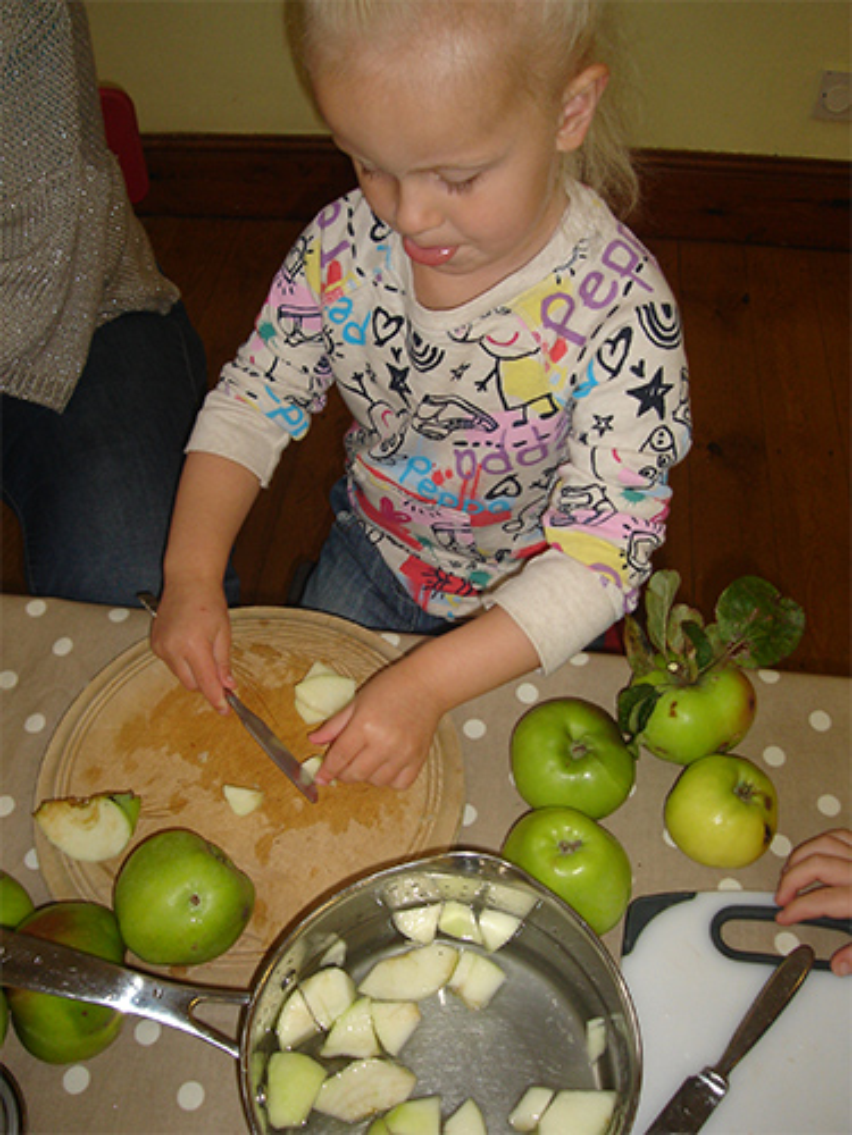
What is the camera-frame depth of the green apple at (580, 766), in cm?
67.2
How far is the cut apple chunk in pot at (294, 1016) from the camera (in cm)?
56.4
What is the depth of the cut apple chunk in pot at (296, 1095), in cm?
53.9
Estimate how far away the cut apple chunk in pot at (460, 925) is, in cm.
60.9
